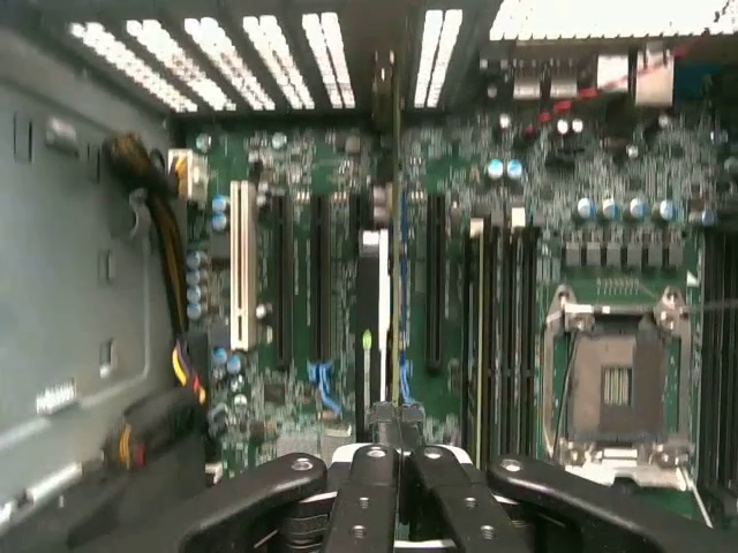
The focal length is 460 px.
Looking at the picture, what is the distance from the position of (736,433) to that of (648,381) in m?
0.05

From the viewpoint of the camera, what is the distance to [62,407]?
6.56 inches

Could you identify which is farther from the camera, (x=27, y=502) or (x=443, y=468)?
(x=27, y=502)

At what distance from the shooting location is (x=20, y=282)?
0.15 m

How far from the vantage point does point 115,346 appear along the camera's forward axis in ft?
0.65

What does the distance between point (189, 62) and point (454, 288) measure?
160mm

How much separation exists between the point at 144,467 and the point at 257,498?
119 millimetres

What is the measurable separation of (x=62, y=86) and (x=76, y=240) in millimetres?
56

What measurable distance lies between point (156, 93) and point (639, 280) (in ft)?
0.85

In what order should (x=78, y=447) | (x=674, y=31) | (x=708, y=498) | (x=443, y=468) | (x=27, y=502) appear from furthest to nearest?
(x=708, y=498), (x=674, y=31), (x=78, y=447), (x=27, y=502), (x=443, y=468)

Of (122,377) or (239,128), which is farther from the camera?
(239,128)

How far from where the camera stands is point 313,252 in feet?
0.80

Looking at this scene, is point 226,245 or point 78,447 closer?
point 78,447

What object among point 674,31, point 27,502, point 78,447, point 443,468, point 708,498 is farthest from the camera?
point 708,498

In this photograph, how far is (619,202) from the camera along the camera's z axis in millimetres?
235

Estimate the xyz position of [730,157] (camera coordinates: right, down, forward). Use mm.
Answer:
(188, -65, 232)

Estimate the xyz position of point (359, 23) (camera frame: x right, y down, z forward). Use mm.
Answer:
(-3, -87, 151)

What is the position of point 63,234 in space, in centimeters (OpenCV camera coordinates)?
(-11.3, -1.8, 16.7)

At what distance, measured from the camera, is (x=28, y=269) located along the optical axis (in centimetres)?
15.0

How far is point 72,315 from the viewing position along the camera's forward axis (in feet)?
0.56

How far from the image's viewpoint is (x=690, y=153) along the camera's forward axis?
23.3 cm

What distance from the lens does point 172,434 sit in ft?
0.68

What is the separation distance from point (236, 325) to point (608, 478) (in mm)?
204
